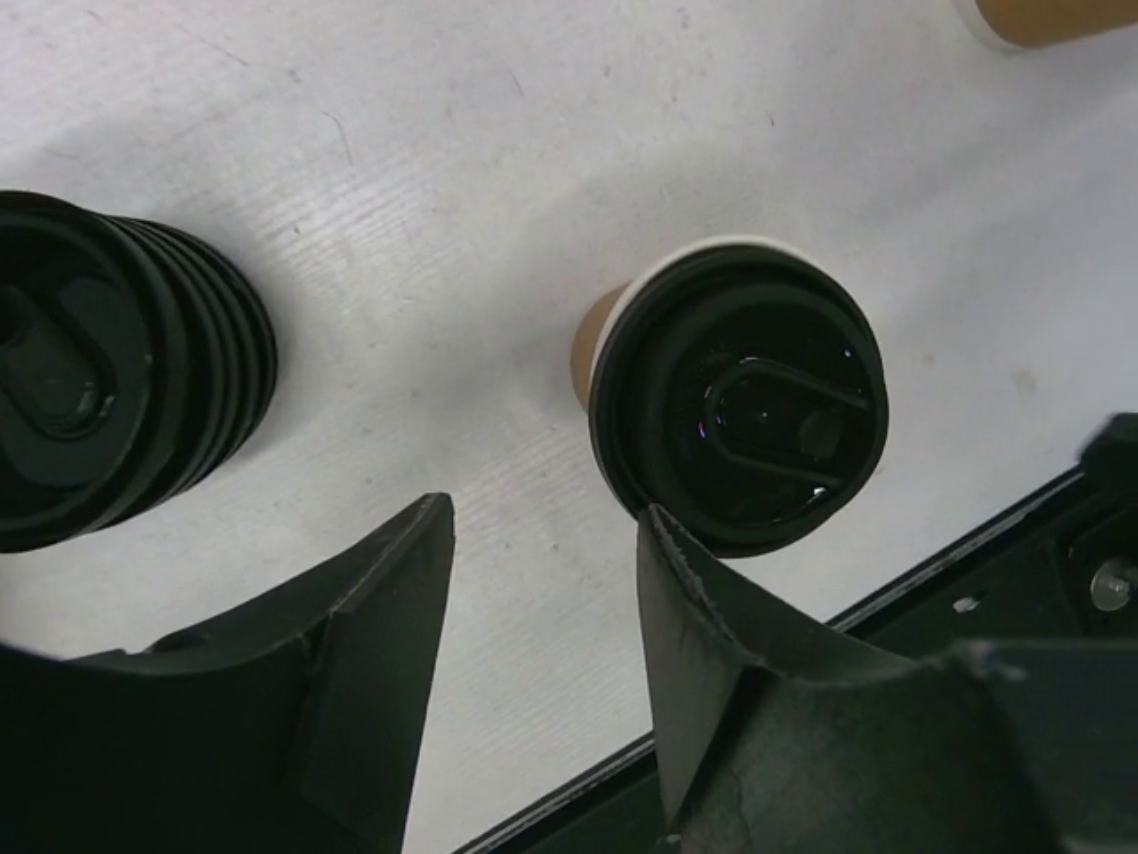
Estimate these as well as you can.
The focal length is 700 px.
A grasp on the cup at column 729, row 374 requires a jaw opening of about 8.3 cm.
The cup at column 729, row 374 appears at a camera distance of 18.3 cm.
